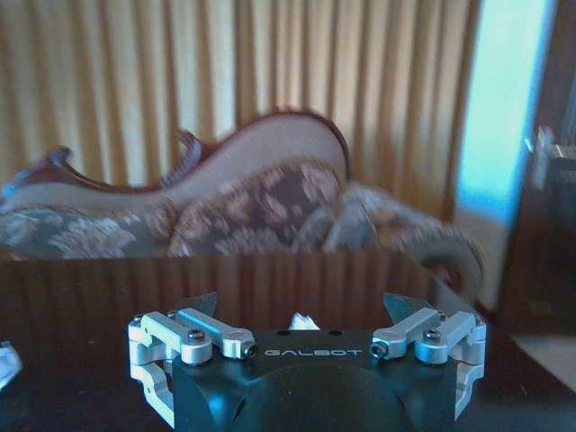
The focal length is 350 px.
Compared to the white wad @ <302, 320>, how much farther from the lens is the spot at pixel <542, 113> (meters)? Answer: 1.08 m
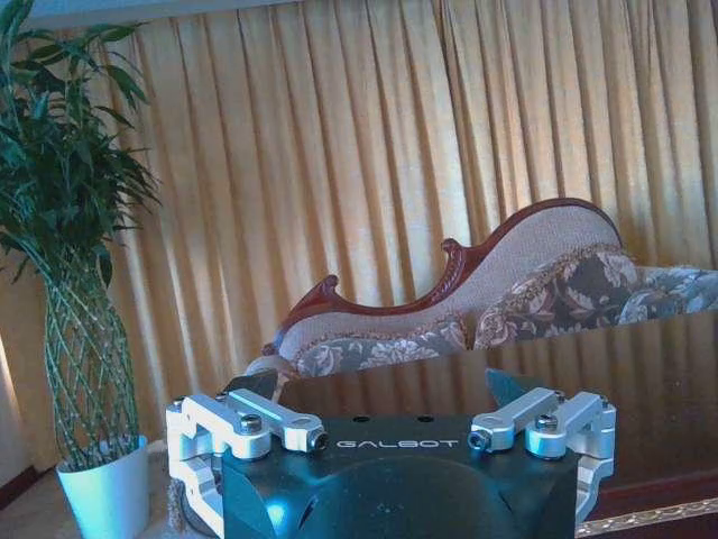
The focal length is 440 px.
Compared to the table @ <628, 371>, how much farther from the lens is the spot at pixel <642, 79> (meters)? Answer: 1.97 m
